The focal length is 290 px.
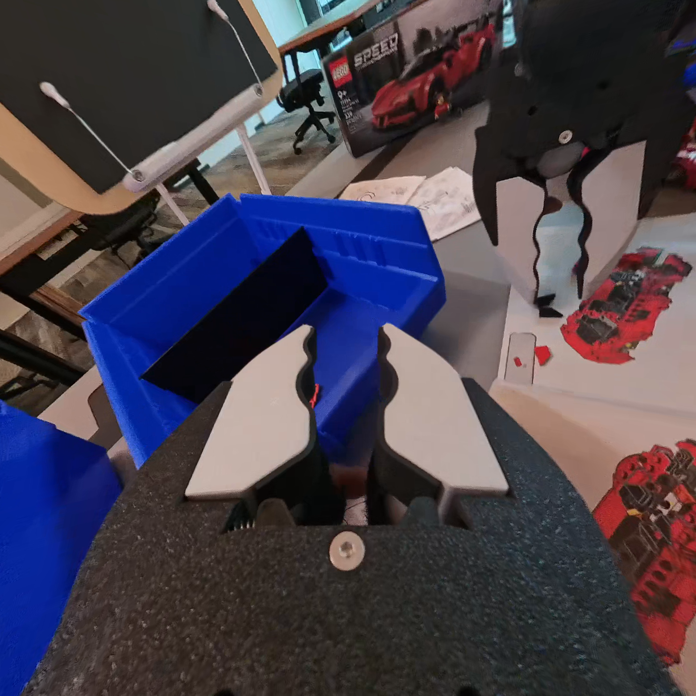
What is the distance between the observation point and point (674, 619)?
0.113 meters

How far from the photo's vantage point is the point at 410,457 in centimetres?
6.9

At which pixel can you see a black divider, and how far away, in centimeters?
(241,312), 27.4 centimeters

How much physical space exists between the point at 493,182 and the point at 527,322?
0.344 ft

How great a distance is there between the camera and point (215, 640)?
41 millimetres

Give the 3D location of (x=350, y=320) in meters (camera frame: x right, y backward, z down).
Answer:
(0.003, -0.295, -0.028)

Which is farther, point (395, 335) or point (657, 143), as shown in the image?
point (657, 143)

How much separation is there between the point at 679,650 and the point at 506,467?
12.7cm

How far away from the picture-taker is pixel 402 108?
0.495 m

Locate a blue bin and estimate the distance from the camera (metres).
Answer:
[339,214], 0.241 metres

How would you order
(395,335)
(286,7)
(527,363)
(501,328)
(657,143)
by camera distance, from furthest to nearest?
1. (286,7)
2. (501,328)
3. (527,363)
4. (657,143)
5. (395,335)

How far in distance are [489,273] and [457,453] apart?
243mm

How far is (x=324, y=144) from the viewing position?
2.840 m

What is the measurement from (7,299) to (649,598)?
482.5 cm

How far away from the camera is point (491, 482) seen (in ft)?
0.209

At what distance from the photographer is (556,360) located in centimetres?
19.9

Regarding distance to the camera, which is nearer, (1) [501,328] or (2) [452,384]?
(2) [452,384]

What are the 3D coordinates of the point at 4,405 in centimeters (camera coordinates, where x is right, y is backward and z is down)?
(-28.0, -23.8, 4.7)

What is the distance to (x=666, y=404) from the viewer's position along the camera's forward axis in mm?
163
